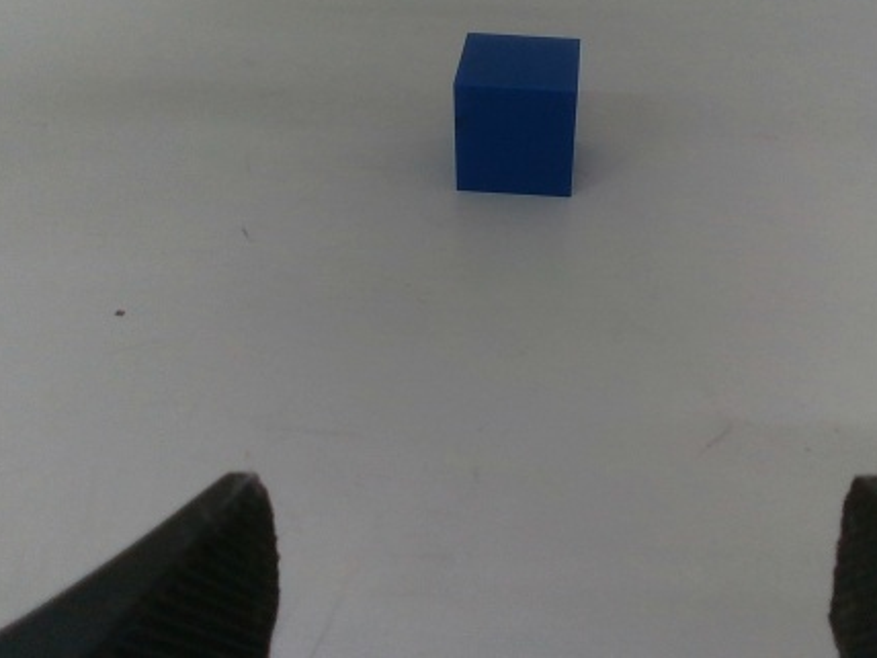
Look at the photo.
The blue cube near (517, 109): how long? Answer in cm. 7.2 centimetres.
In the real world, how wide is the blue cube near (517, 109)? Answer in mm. I'd put it at 50 millimetres.
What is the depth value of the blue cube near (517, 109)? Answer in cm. Looks like 38.4 centimetres.
